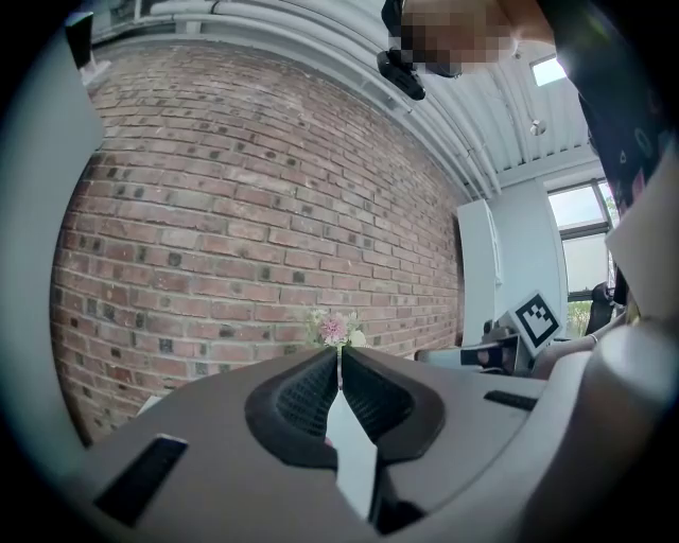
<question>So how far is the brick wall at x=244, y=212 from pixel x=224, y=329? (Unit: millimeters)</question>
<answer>roughly 353 millimeters</answer>
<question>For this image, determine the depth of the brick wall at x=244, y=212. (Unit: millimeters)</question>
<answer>roughly 442 millimeters</answer>
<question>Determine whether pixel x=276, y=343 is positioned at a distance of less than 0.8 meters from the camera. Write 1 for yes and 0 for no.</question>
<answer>1</answer>
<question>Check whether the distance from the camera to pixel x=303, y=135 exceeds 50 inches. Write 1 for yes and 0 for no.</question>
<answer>0</answer>
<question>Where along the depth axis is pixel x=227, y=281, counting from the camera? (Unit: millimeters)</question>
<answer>roughly 403 millimeters</answer>
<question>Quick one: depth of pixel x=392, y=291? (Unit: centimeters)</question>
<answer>roughly 75.2 centimeters</answer>
